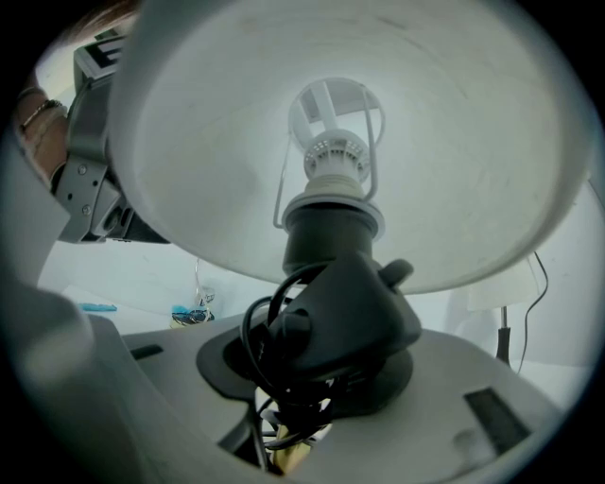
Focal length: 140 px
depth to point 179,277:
459 millimetres
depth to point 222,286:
622 millimetres
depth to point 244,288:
603 millimetres
